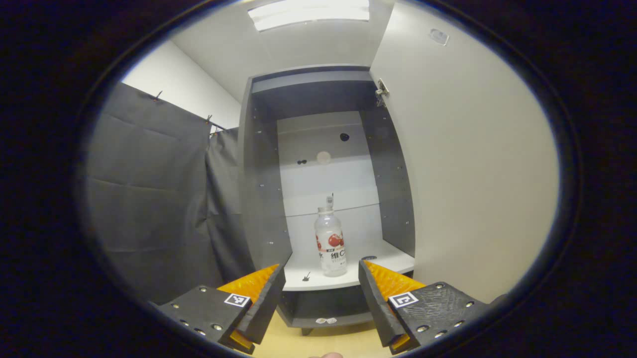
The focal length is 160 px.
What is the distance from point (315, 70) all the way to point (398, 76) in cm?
26.9

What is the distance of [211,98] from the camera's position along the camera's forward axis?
149.0 cm

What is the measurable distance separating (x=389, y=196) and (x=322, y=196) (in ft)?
0.84

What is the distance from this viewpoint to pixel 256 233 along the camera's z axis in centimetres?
33.7

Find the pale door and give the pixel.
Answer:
(473, 174)

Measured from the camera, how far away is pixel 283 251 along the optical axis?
19.10 inches

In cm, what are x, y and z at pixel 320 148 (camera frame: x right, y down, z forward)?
(1.0, -15.3, 63.8)

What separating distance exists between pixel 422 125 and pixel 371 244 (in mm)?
499

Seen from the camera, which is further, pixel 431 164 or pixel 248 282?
pixel 431 164

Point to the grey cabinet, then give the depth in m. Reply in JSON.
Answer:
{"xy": [258, 199], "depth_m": 0.392}

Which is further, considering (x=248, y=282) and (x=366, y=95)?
(x=366, y=95)

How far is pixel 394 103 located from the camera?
315 millimetres

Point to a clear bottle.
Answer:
[330,249]

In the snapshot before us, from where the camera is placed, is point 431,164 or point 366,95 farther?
point 366,95

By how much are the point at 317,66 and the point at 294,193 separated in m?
0.53

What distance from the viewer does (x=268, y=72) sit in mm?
380

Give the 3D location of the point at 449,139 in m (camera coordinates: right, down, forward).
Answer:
(0.208, -0.075, 0.178)

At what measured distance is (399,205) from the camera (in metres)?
0.42

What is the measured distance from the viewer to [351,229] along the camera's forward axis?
0.60 meters

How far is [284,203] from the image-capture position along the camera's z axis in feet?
2.00
